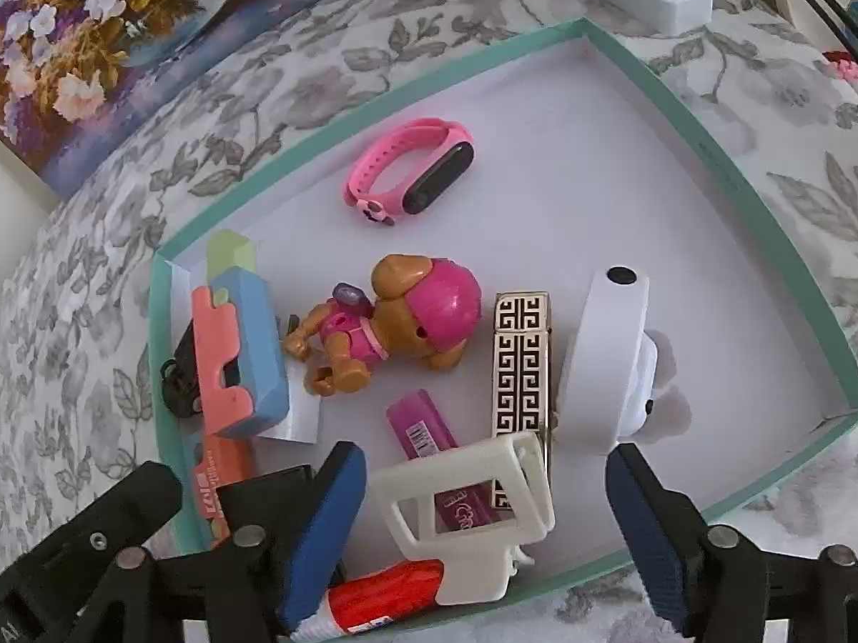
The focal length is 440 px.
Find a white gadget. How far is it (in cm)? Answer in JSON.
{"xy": [606, 358], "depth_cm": 12.0}
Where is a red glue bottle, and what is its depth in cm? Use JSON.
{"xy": [381, 604], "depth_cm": 13.0}
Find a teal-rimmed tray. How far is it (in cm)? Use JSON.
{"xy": [856, 404], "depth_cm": 11.6}
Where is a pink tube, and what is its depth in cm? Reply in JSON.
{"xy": [420, 433], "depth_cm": 16.4}
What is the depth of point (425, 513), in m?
0.134
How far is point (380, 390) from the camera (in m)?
0.183
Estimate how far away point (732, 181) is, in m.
0.152
